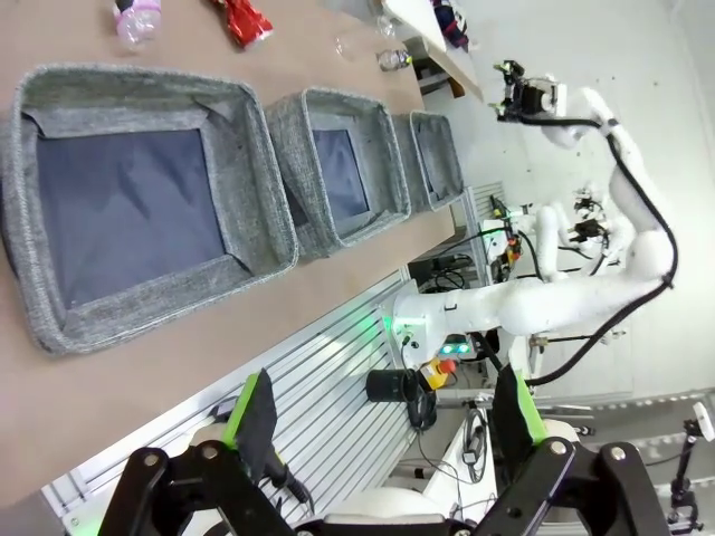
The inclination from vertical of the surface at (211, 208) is 88°.
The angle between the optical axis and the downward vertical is 58°.
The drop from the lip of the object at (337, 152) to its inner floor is 8.2 centimetres.
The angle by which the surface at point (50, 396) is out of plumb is 90°.
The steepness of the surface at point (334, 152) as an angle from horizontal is 1°.
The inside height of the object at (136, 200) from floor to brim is 7.4 centimetres.
